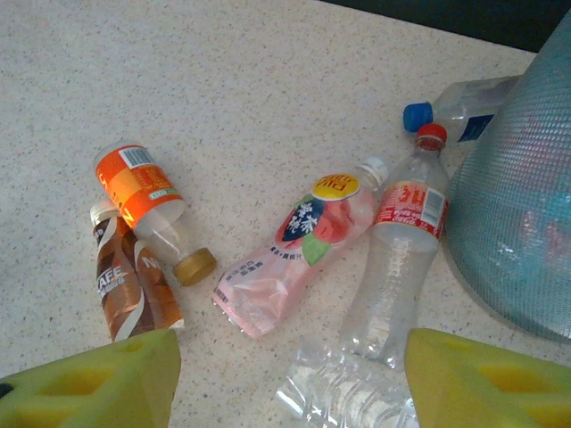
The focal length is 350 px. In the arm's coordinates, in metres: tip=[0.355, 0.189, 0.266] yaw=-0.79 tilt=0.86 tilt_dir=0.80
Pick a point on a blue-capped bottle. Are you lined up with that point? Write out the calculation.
Blue-capped bottle: pixel (459, 111)
Going straight down, the gripper lands at: (299, 359)
Gap right in the picture ≈ 0.172 m
Gap up in the picture ≈ 0.236 m
Picture right, in the arm's axes = (cos(yaw), sin(yaw)) = (cos(-0.79), sin(-0.79)) = (0.704, -0.710)
Picture up, in the arm's axes = (-sin(yaw), cos(yaw)) = (0.710, 0.704)
Move = gap right · picture right + gap up · picture up = 0.172 · (0.704, -0.710) + 0.236 · (0.710, 0.704) = (0.289, 0.044) m
Goal = tip + move = (0.355, 0.189) + (0.289, 0.044) = (0.644, 0.233) m
Length of the move = √(0.289² + 0.044²) = 0.292 m
Lined up (within 0.02 m)? 0.292 ≥ 0.02, so no
